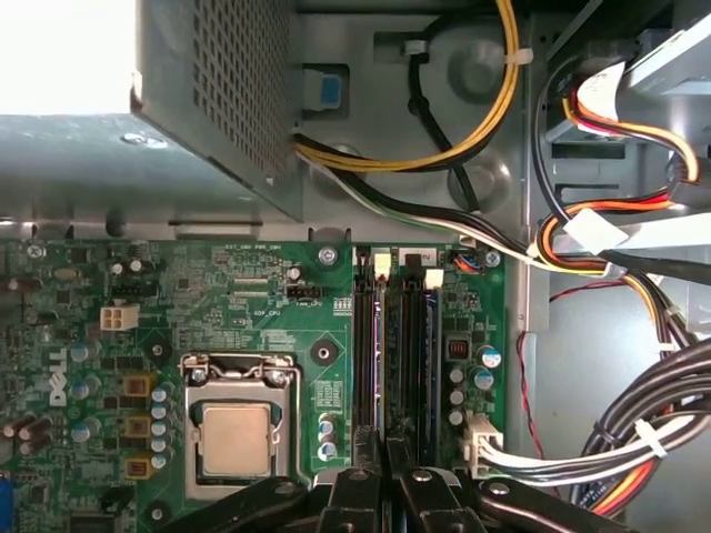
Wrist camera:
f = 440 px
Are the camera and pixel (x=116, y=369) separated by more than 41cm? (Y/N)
N

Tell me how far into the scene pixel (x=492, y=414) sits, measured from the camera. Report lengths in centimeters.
18.9cm

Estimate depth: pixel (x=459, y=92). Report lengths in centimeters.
20.3cm

